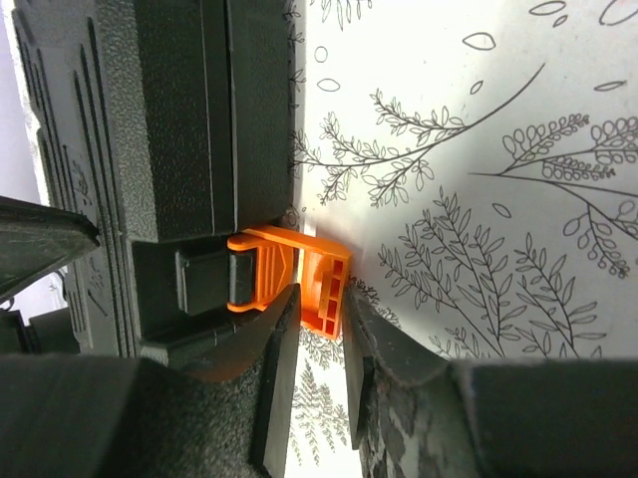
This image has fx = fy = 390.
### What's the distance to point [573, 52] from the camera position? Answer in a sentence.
The picture puts point [573, 52] at a depth of 3.4 in.

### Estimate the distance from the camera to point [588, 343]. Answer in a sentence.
The camera depth at point [588, 343] is 3.8 in.

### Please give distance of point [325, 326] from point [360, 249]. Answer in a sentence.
The vector from point [325, 326] to point [360, 249] has a length of 1.4 in.

